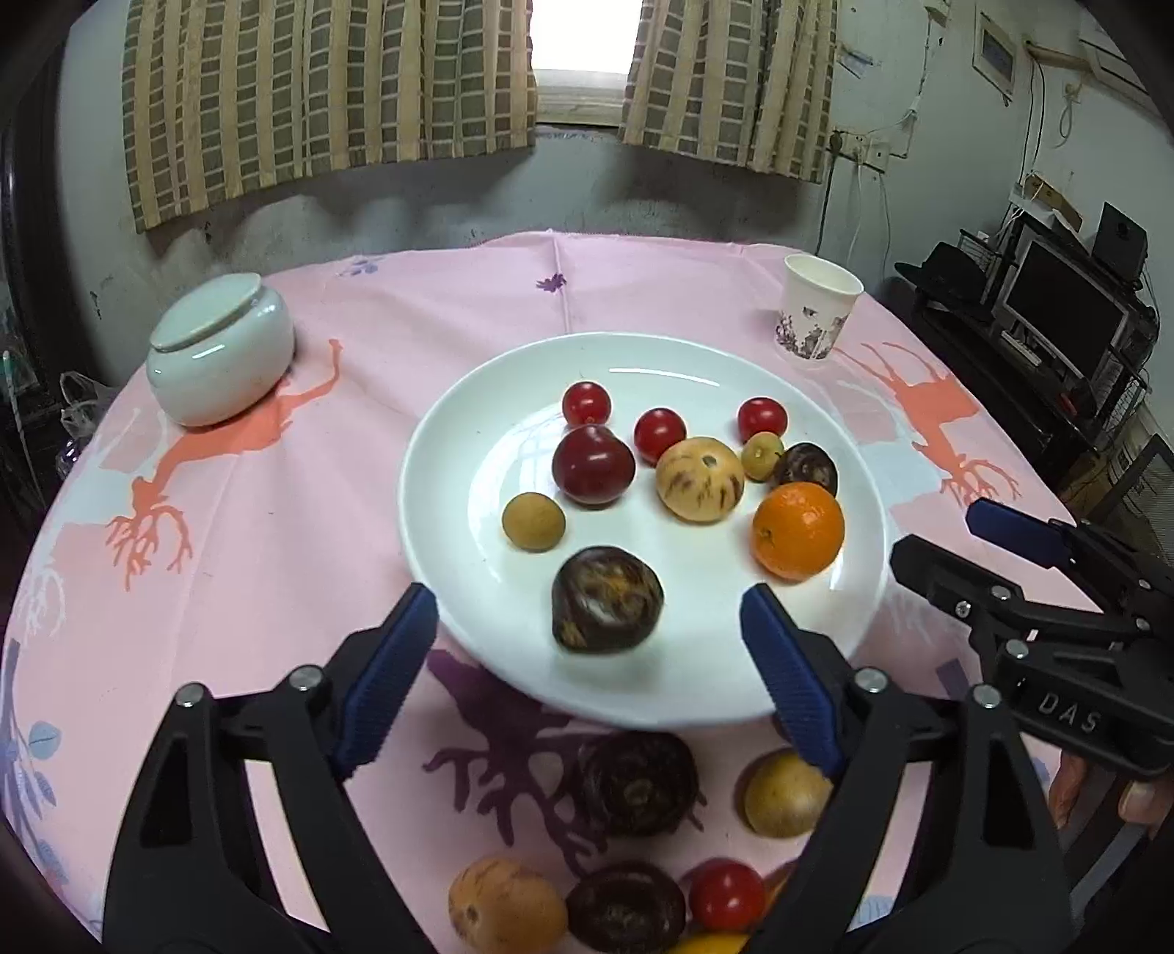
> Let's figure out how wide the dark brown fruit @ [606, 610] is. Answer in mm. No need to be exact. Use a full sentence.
The physical width of the dark brown fruit @ [606, 610] comes out to 45 mm.
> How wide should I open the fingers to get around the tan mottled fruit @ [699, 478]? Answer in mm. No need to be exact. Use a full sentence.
The true width of the tan mottled fruit @ [699, 478] is 45 mm.
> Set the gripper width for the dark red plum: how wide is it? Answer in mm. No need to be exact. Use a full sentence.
Measured across, the dark red plum comes to 40 mm.
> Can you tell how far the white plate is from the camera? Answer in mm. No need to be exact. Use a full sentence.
The camera depth at the white plate is 305 mm.
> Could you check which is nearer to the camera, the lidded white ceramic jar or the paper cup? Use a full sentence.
Of the lidded white ceramic jar and the paper cup, nearest the camera position is the lidded white ceramic jar.
